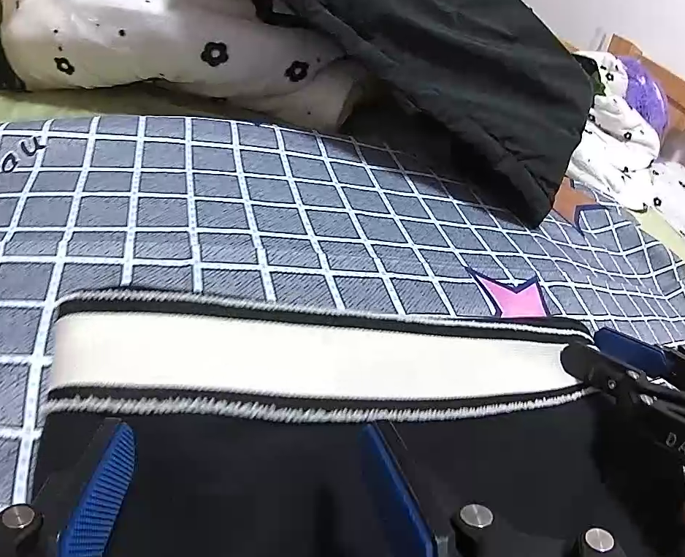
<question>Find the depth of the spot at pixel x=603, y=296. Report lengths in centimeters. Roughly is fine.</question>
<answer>About 43 centimeters from the camera.</answer>
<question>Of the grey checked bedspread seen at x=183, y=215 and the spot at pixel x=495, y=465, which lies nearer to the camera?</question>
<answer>The spot at pixel x=495, y=465 is the nearer one.</answer>
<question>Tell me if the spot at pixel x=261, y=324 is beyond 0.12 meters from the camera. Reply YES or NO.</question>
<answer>YES</answer>
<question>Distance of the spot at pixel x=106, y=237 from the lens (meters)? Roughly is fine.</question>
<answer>I'd say 0.26 meters.</answer>
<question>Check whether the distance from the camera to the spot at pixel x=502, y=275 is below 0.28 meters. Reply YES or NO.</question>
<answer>NO</answer>
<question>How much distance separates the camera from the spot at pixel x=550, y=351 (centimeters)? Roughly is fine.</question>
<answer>23 centimeters from the camera.</answer>
